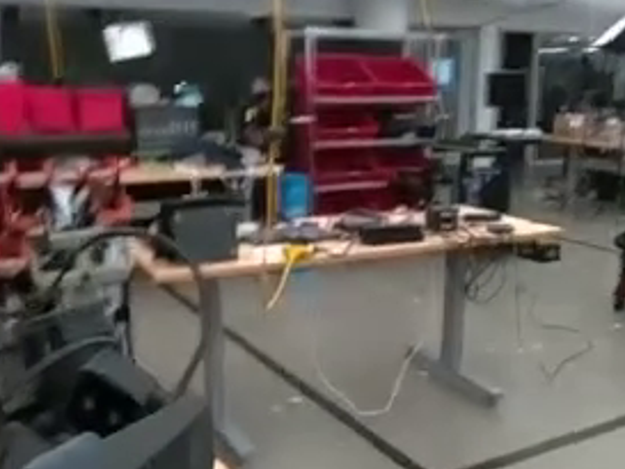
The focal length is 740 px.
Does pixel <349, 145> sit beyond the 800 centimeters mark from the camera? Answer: No.
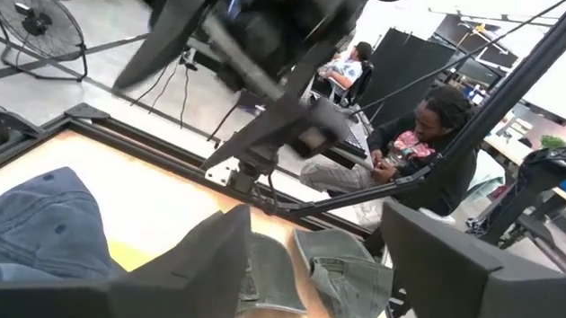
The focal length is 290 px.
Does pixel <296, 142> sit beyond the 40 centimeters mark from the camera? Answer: No.
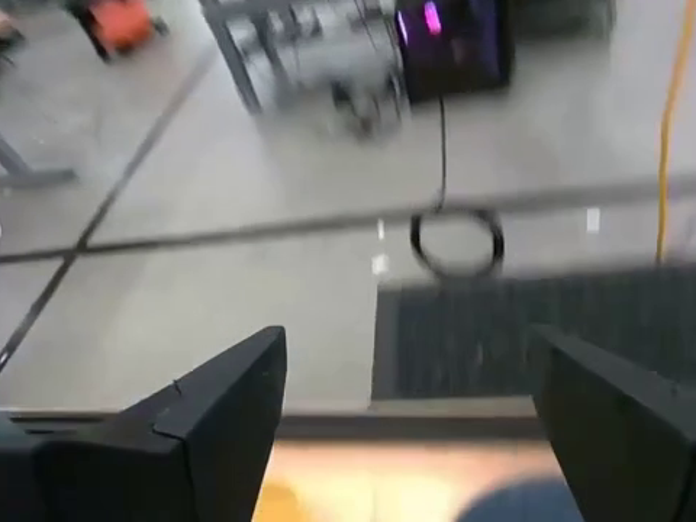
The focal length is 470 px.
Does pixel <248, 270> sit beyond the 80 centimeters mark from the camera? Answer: Yes.
